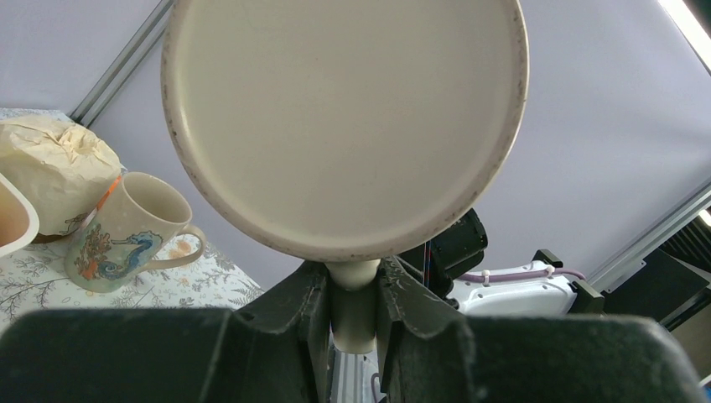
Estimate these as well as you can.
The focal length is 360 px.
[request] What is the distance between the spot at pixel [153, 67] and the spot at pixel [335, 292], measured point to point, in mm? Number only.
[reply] 794
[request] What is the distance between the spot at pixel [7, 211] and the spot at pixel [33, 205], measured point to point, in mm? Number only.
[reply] 49
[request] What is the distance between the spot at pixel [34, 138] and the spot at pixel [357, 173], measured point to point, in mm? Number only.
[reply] 468
